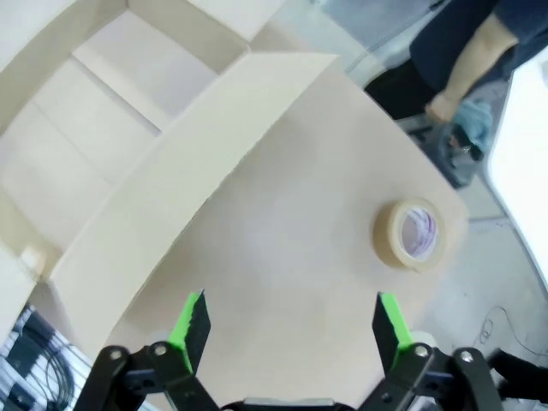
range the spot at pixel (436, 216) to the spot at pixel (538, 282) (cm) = 286.1
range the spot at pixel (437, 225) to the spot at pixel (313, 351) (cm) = 27.3
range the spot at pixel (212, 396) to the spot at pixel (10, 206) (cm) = 38.8
